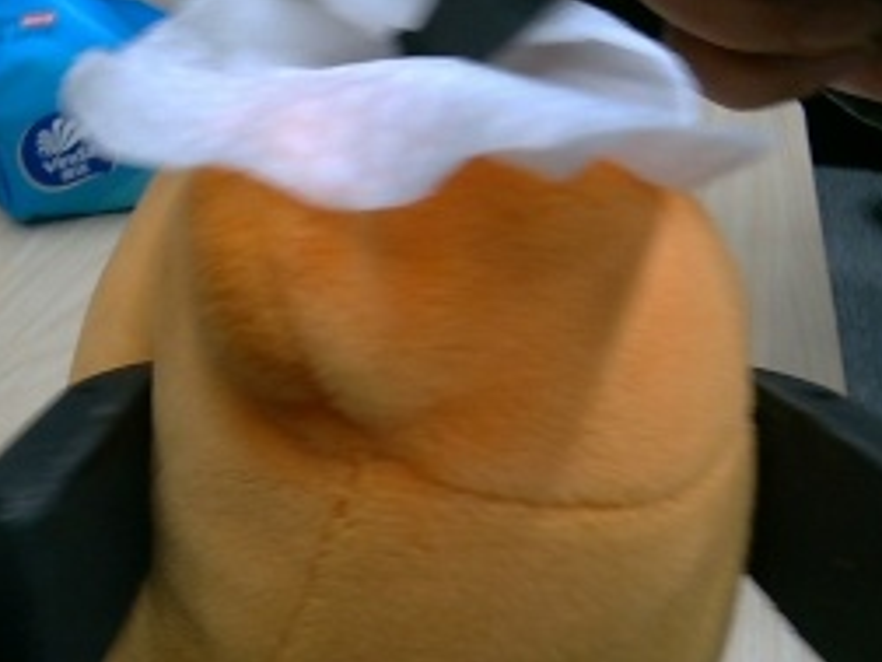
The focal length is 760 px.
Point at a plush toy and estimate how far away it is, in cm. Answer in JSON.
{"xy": [453, 450], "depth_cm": 6.9}
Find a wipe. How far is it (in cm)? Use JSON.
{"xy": [50, 12], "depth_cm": 27.2}
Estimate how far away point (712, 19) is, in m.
0.155
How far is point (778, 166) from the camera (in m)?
0.332
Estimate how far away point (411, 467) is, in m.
0.069
